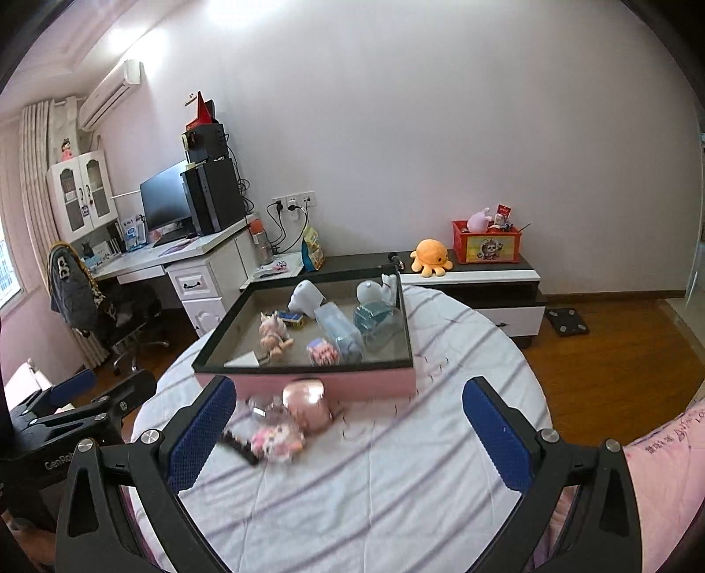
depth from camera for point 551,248 Roughly 126.0 cm from the viewpoint.
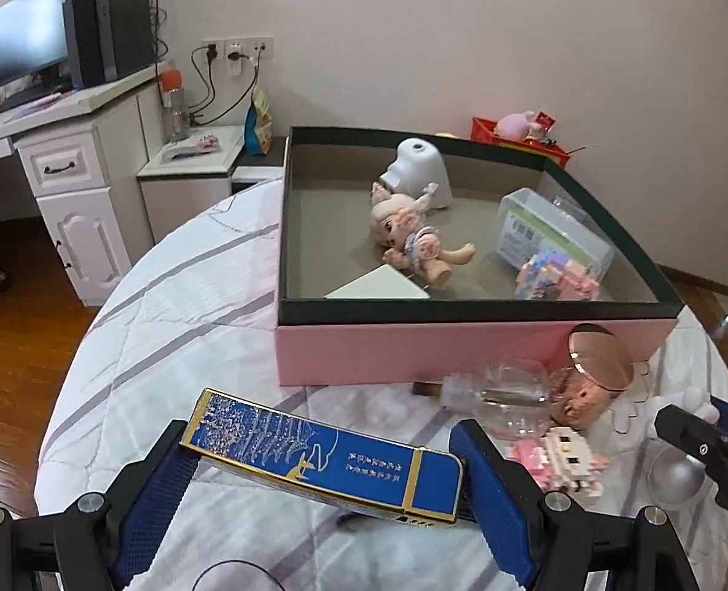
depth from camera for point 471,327 Roughly 17.3 cm from the viewpoint.
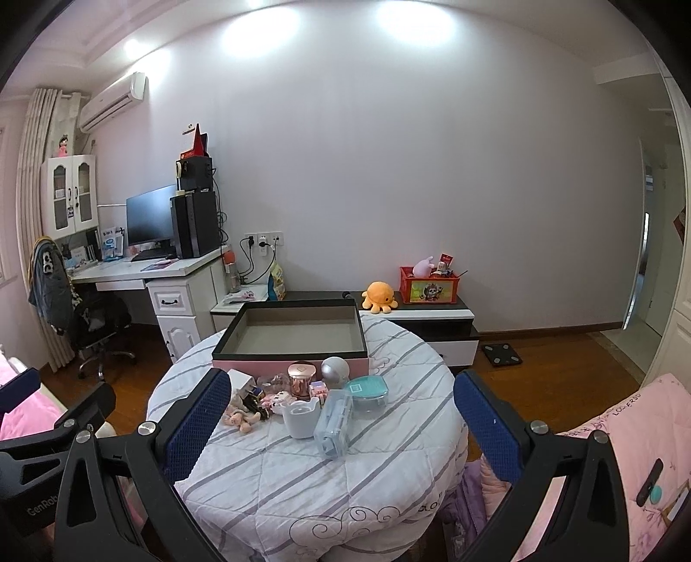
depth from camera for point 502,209 Roughly 145.1 cm from the viewpoint.
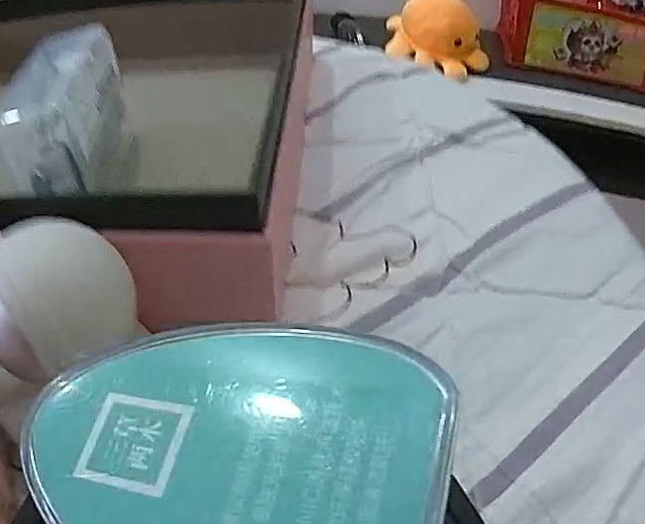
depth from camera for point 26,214 Roughly 16.1 cm from the viewpoint.
